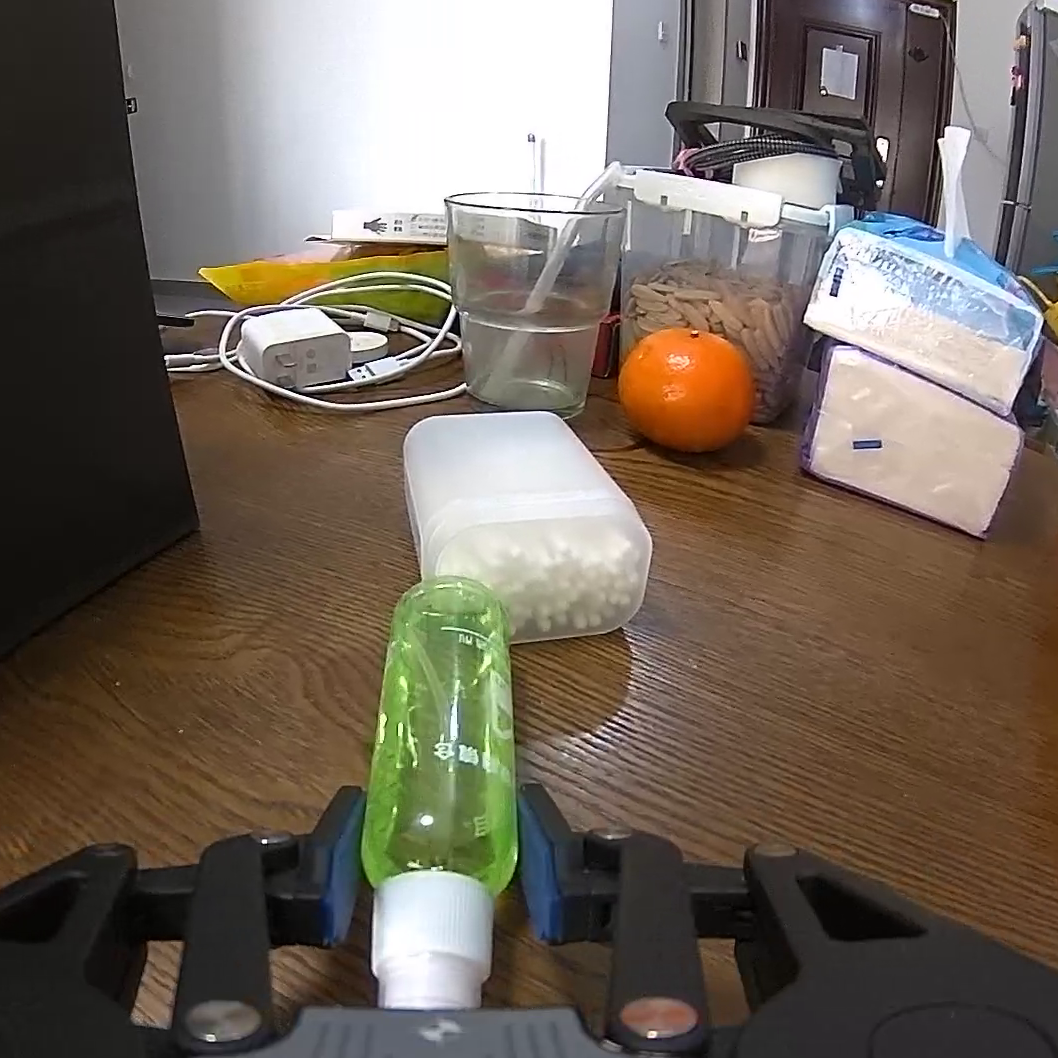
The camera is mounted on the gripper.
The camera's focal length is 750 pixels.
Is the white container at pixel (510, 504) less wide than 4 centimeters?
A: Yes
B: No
B: No

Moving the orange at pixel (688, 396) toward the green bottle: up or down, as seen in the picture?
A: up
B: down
B: down

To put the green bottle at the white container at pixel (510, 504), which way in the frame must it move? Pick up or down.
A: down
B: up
B: up

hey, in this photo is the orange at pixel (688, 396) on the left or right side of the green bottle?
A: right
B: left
A: right

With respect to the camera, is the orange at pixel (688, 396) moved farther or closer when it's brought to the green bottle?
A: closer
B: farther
A: closer

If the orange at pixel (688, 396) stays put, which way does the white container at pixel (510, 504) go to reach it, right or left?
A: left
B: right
B: right

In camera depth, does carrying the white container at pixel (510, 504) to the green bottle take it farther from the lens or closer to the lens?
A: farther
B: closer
B: closer

